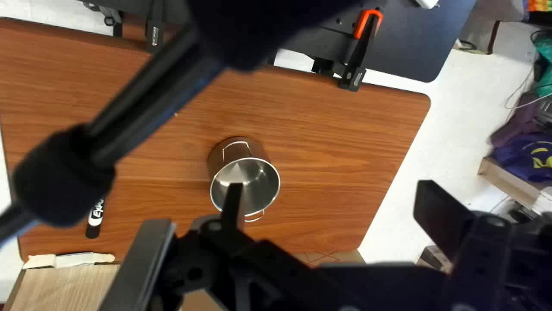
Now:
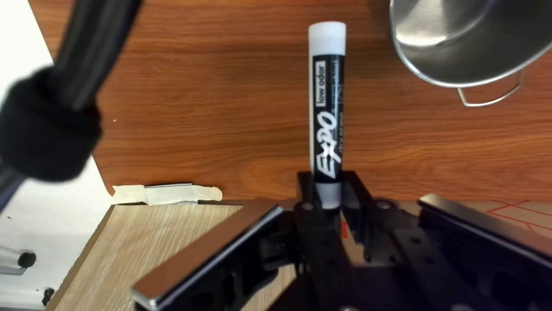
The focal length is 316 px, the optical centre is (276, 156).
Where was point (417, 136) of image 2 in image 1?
hidden
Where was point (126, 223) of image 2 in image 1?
[37, 282]
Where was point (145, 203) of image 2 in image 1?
[53, 266]
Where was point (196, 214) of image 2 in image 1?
[93, 272]
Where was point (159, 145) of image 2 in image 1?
[73, 229]
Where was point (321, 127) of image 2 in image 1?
hidden
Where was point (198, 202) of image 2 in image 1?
[94, 263]
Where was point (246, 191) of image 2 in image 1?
hidden
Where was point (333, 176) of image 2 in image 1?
hidden
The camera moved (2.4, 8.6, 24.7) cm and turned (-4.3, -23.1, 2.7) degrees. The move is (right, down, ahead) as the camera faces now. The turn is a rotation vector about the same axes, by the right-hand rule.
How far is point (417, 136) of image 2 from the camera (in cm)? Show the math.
Same point in image 1: hidden, so can't triangulate
Depth ≈ 27.9 cm
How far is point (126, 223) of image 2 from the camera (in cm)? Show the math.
Same point in image 1: (37, 282)
Lens distortion: small
Without the rotation = (37, 282) rotated by (4.3, 23.1, -2.7) degrees = (204, 242)
Shift in x = 204 − 126 = 78 px
Pixels from centre = 204 − 276 = -72 px
Depth = (focal length × move right − pixels from centre × move ahead) / shift = (316 × 2.4 − (-72) × 24.7) / 78 = (758.4 − (-1778.4)) / 78 = 2536.8 / 78 = 32.5 cm
